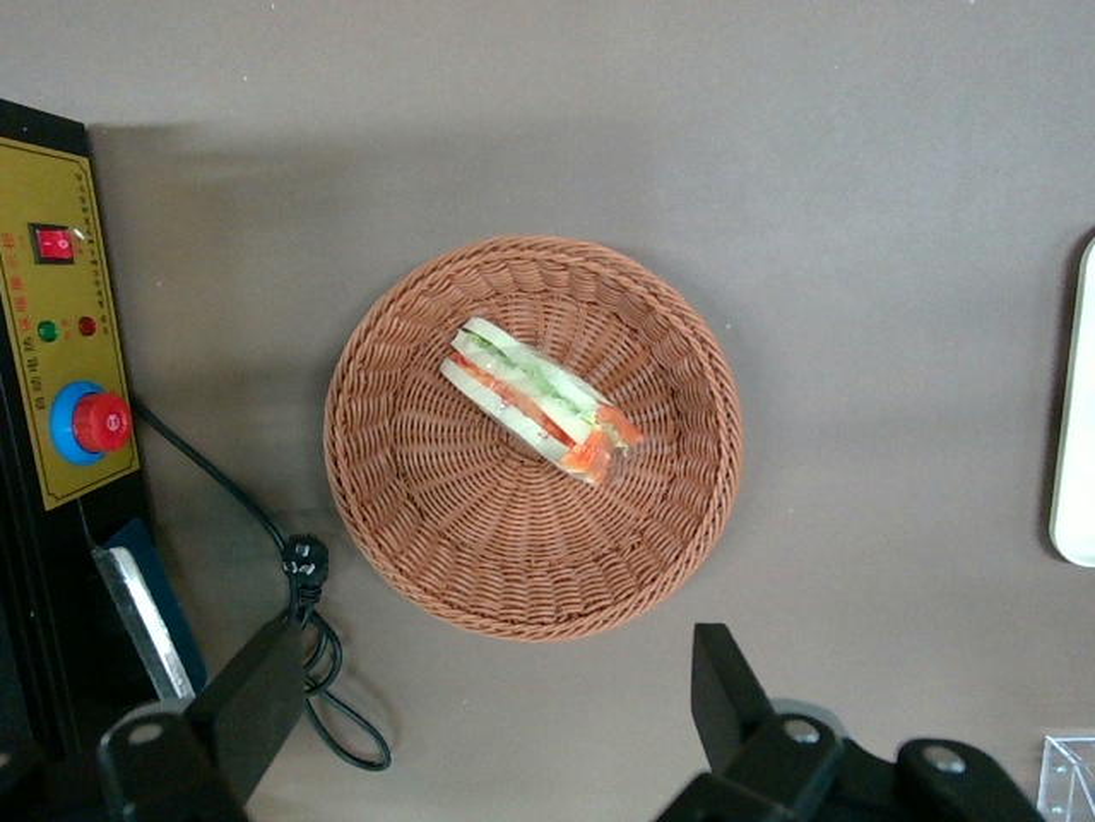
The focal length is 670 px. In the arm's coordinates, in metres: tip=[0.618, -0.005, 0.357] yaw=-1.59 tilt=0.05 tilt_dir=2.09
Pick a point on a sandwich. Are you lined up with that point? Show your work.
Sandwich: pixel (532, 398)
Where the gripper would land: (547, 430)
Offset right in the picture ~ -0.009 m
Offset up in the picture ~ 0.017 m
Picture right, in the arm's axes = (cos(yaw), sin(yaw)) = (cos(-1.59), sin(-1.59)) = (-0.019, -1.000)
Picture up, in the arm's axes = (-sin(yaw), cos(yaw)) = (1.000, -0.019)
Move = offset right * picture right + offset up * picture up = -0.009 * (-0.019, -1.000) + 0.017 * (1.000, -0.019) = (0.017, 0.009) m
Target = tip + move = (0.618, -0.005) + (0.017, 0.009) = (0.635, 0.004) m
Length of the move = sqrt(0.017**2 + 0.009**2) = 0.019 m
Lined up (within 0.02 m)? 0.019 < 0.02, so yes
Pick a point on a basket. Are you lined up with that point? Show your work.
Basket: pixel (428, 548)
Where the gripper would land: (547, 430)
Offset right in the picture ~ -0.100 m
Offset up in the picture ~ -0.115 m
Picture right, in the arm's axes = (cos(yaw), sin(yaw)) = (cos(-1.59), sin(-1.59)) = (-0.019, -1.000)
Picture up, in the arm's axes = (-sin(yaw), cos(yaw)) = (1.000, -0.019)
Move = offset right * picture right + offset up * picture up = -0.100 * (-0.019, -1.000) + (-0.115) * (1.000, -0.019) = (-0.113, 0.102) m
Target = tip + move = (0.618, -0.005) + (-0.113, 0.102) = (0.505, 0.097) m
Length of the move = sqrt((-0.113)**2 + 0.102**2) = 0.152 m
Lined up (within 0.02 m)? 0.152 >= 0.02, so no
